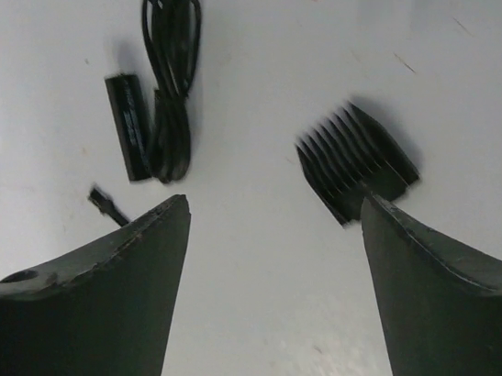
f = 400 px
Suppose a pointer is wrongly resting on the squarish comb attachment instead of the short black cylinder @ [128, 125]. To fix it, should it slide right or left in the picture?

Left

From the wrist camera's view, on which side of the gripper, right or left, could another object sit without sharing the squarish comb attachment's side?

Left

